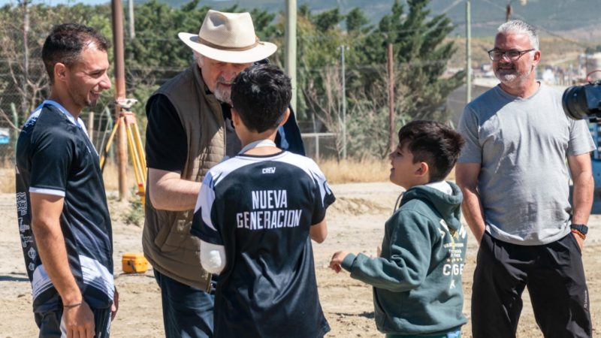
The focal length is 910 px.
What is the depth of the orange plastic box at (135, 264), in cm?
979.7
